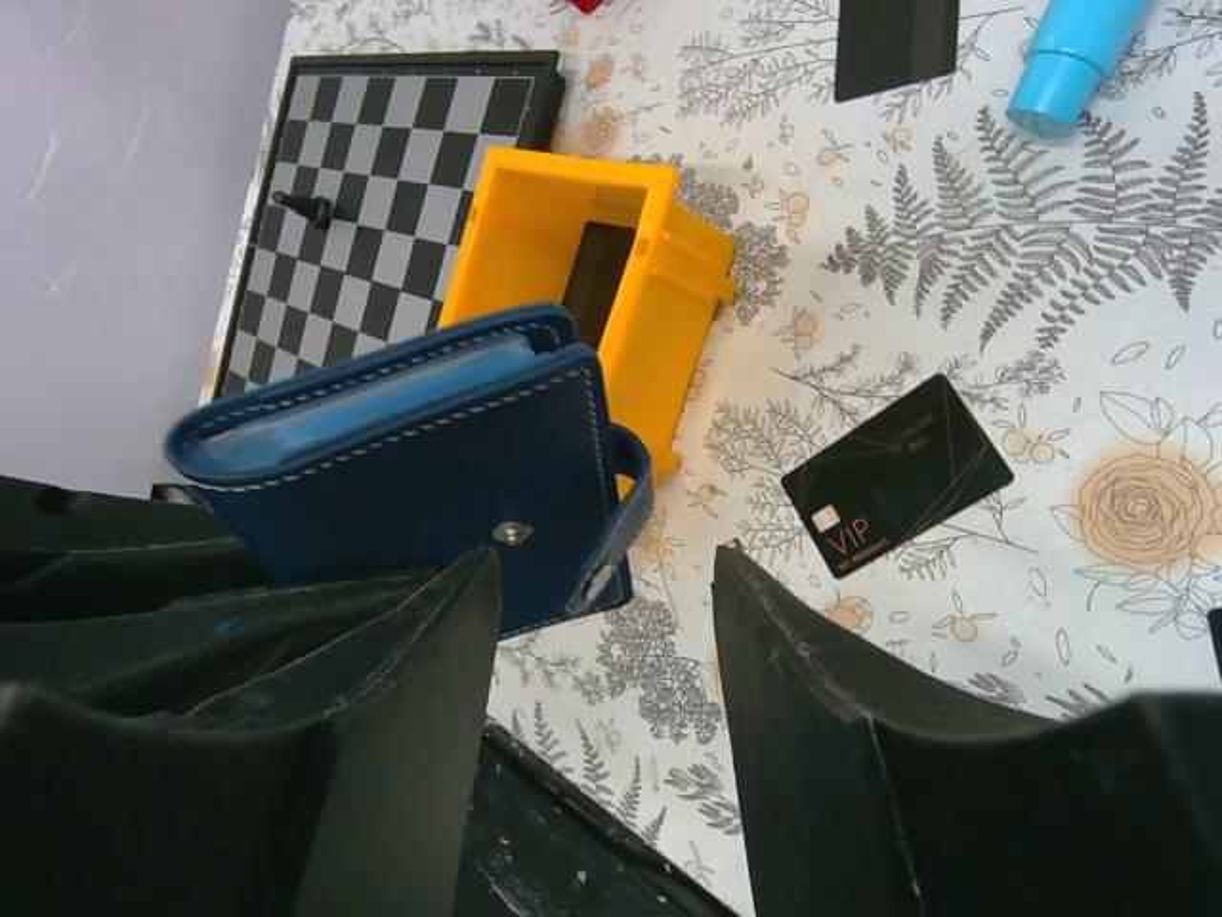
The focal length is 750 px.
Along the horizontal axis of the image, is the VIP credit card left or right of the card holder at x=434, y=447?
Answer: right
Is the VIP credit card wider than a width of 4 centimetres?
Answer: Yes
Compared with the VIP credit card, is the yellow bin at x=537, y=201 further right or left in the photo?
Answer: left
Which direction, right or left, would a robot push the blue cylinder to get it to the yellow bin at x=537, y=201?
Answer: left
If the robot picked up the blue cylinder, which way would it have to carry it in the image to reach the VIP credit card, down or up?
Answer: down
